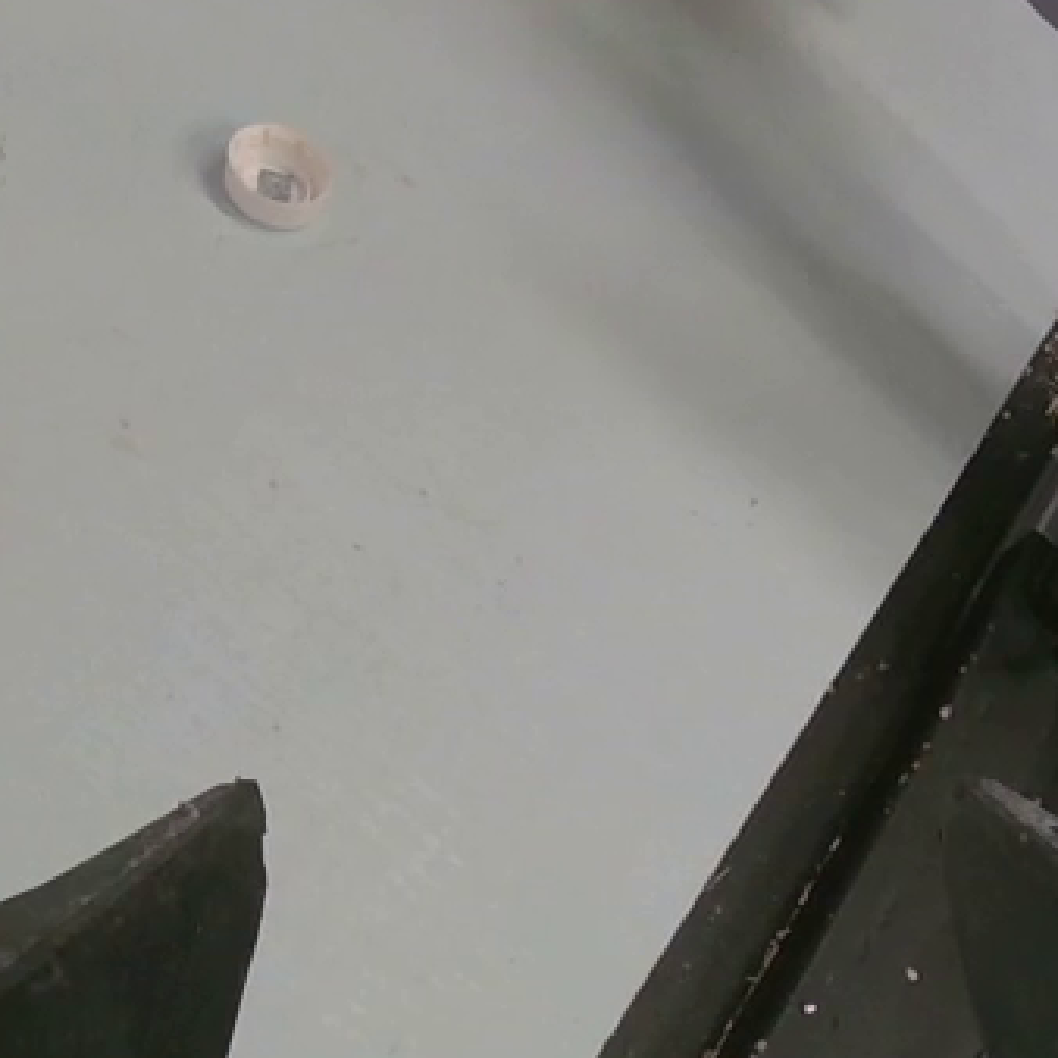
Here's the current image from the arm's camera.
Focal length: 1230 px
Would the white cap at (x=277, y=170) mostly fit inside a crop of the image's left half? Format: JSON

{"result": "yes"}

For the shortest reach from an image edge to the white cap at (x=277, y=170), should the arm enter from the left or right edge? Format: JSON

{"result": "left"}

